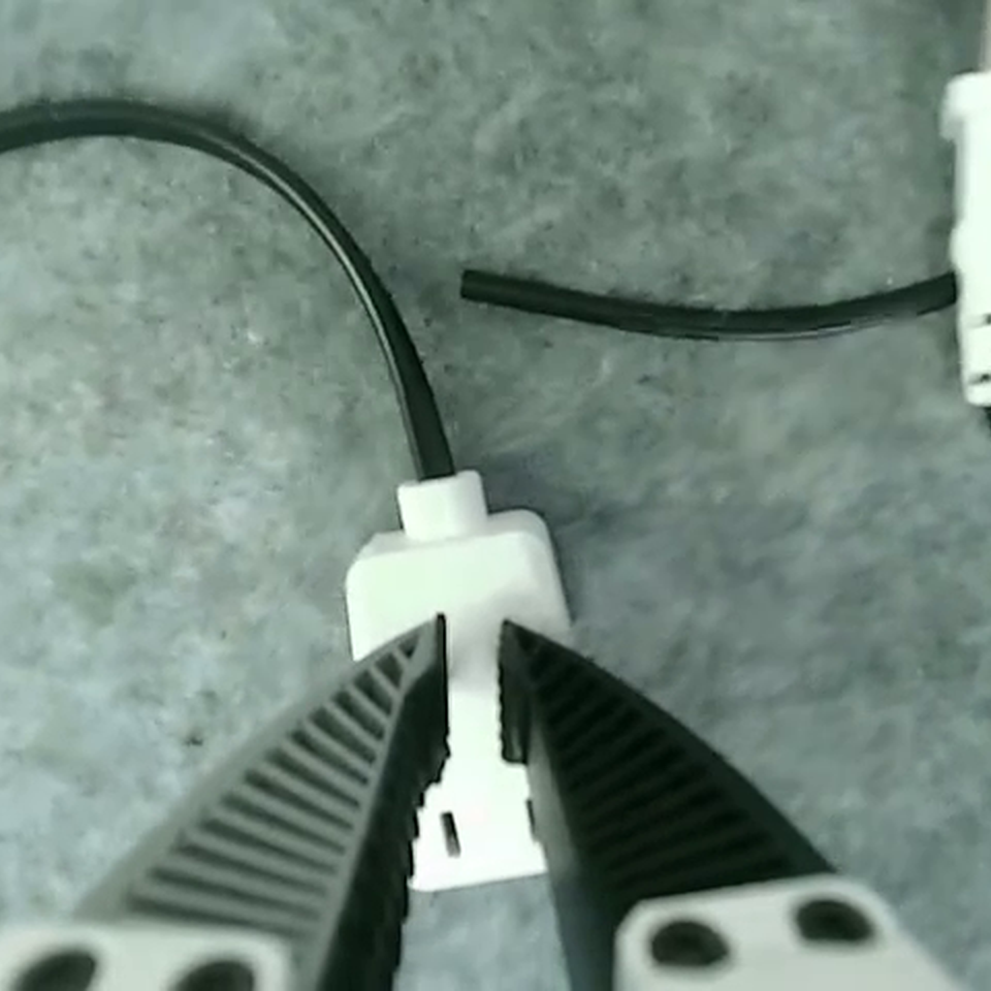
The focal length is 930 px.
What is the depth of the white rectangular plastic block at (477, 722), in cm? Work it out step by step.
Real size ≈ 5.4 cm
Opposite edges: (431, 481), (507, 879)
Size in pixels = √((507 - 431)² + (879 - 481)²) = 405 px
Distance from the camera = focal length · real size / size in pixels = 930 · 5.4 / 405 = 12.4 cm
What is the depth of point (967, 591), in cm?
12.7
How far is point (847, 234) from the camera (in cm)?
11.6
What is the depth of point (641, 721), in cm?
9.9
